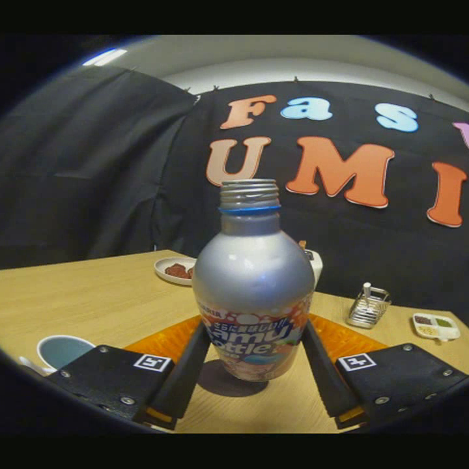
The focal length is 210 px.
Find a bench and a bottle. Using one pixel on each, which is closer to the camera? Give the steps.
Bench: pixel (88, 293), depth ≈ 36.3 cm
Bottle: pixel (253, 286), depth ≈ 9.3 cm
Depths: 9.3 < 36.3
Answer: bottle
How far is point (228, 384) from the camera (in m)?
0.22
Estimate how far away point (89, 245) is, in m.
0.73
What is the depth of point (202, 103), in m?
0.89
